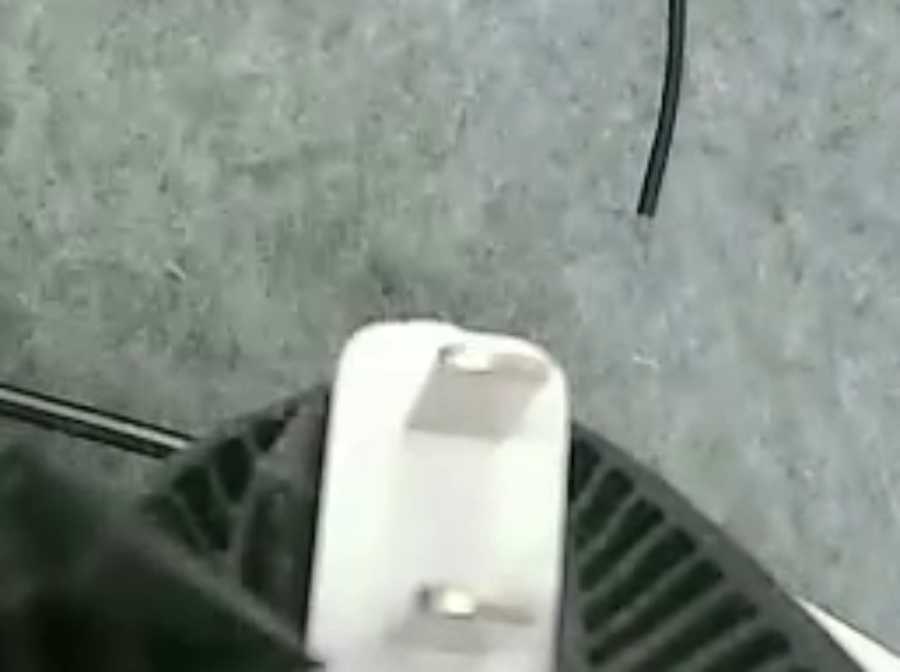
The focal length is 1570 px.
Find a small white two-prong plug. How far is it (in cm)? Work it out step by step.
Position in the image: (439, 575)
Endpoints: (315, 521), (563, 544)
Apparent span = sqrt((563 - 315)^2 + (544 - 521)^2) = 249 px
True span: about 1.6 cm
Distance = focal length * true span / apparent span = 1570 * 1.6 / 249 = 10.1 cm
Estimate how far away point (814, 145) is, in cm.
33.4
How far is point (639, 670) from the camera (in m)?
0.098
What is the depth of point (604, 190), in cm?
31.1
